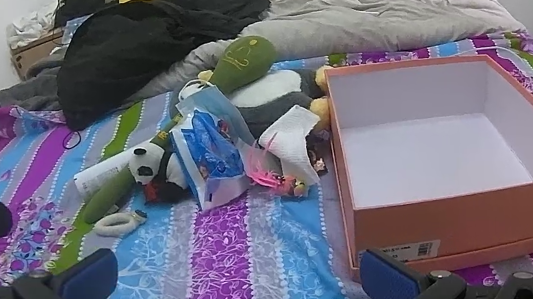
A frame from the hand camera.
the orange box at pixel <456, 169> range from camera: 0.513 m
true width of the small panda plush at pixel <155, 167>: 0.072 m
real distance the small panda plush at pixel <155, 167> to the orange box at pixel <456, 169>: 0.463 m
